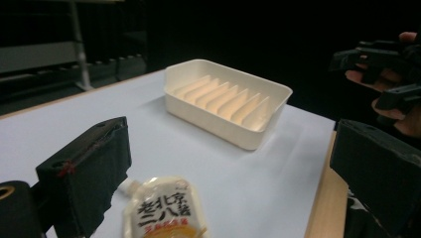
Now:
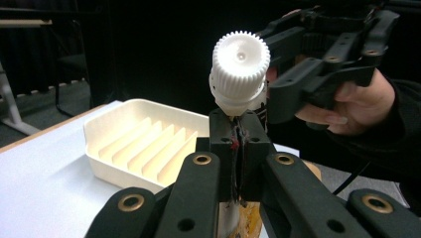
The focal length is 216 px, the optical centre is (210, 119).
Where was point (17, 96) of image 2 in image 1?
[87, 64]
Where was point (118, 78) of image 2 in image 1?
[172, 54]
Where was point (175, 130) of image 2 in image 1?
[229, 86]
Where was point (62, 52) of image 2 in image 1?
[123, 28]
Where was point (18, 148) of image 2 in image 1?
[112, 87]
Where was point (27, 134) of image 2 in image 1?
hidden
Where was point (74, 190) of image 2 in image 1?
[154, 118]
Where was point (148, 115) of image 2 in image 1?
[209, 73]
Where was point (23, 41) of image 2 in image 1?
[95, 17]
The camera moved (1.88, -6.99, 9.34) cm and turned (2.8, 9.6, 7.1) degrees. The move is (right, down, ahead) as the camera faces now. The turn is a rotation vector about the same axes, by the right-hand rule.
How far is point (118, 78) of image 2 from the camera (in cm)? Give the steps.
Match in image 1: (172, 54)
Lens distortion: small
Corrected for the turn = (172, 54) rotated by (-2.8, -9.6, -7.1) degrees = (127, 70)
Parallax in x = 127 - 118 = 9 px, too small to triangulate
Depth by eye: about 127.4 cm
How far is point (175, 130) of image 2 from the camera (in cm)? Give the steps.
Match in image 1: (229, 86)
Lens distortion: small
Corrected for the turn = (229, 86) rotated by (-2.8, -9.6, -7.1) degrees = (189, 97)
Parallax in y = 97 - 130 = -33 px
Pixels from centre = 97 - 119 = -22 px
Depth = (focal length * move down - pixels from centre * move ahead) / parallax = (216 * (-6.99) - (-22) * 9.34) / (-33) = (-1509.84 - (-205.48)) / (-33) = -1304.36 / (-33) = 39.5 cm
